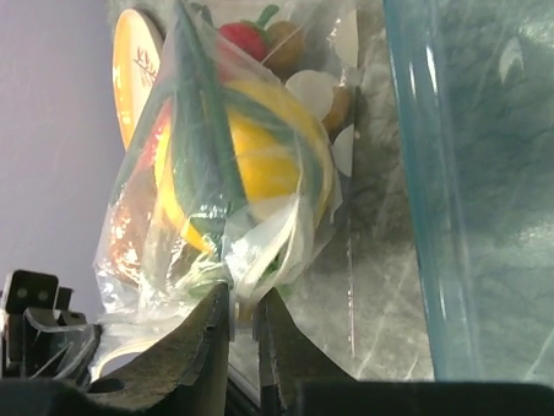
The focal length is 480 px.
- the point at column 20, row 142 z-depth (centimeters): 66.4
- the point at column 142, row 172 z-depth (centimeters): 19.7
- the point at column 238, row 156 z-depth (centimeters): 17.2
- the point at column 90, row 92 z-depth (centimeters): 70.2
- the point at column 414, row 195 z-depth (centimeters): 25.2
- the point at column 120, row 64 z-depth (centimeters): 61.7
- line length the point at column 495, row 216 to the point at column 414, row 195 (centimeters): 4.7
- line length the point at column 142, row 172 to the point at column 238, row 156 (centimeters): 4.8
